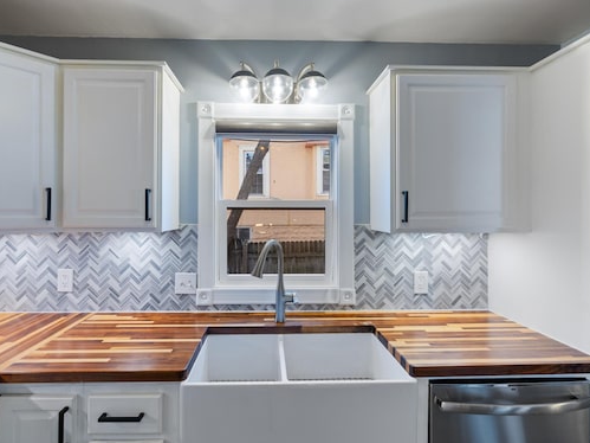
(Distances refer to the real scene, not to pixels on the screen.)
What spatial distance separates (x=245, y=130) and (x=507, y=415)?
166 centimetres

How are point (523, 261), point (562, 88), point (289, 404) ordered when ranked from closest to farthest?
point (289, 404) → point (562, 88) → point (523, 261)

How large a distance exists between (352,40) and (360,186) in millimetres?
797

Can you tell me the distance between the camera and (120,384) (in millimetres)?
1301

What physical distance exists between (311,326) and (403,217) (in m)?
0.66

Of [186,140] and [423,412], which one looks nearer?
[423,412]

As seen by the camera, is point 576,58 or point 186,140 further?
point 186,140

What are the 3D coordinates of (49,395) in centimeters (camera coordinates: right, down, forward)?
(-83, 58, 127)

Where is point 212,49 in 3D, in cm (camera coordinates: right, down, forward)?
(-45, -94, 206)

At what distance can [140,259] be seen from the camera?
2.02 m

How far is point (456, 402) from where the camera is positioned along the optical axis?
1366mm

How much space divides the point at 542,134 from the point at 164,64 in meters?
1.71

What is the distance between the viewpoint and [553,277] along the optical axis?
167cm

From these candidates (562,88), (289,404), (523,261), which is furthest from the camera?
(523,261)

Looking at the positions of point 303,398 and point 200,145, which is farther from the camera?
point 200,145

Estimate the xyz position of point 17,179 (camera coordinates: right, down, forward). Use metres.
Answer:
(-1.16, -0.18, 1.56)

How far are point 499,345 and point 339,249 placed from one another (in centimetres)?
84

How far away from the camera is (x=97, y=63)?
1.67 m

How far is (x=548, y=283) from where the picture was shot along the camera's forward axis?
1.71 m

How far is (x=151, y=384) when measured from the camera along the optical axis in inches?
51.8

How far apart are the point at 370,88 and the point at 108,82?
4.25 feet

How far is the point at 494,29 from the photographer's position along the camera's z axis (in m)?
2.03

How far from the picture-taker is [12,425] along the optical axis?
125 centimetres
